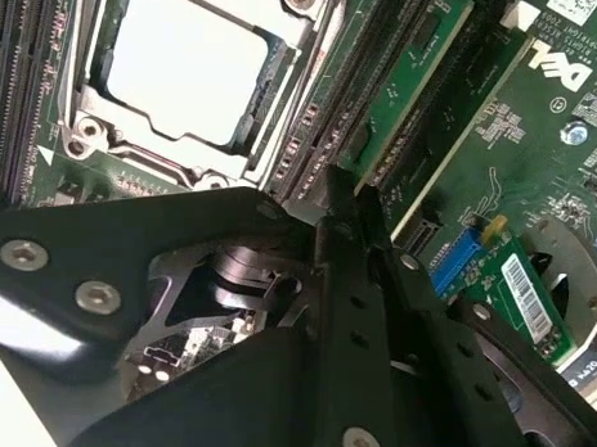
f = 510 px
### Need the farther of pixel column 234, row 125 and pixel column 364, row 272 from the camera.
pixel column 234, row 125

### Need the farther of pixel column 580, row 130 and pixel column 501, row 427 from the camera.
pixel column 580, row 130

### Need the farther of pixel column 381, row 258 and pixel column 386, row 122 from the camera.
pixel column 386, row 122

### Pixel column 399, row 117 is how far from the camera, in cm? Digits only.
15

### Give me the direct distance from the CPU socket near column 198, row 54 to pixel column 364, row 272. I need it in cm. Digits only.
9

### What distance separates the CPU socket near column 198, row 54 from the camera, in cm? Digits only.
16

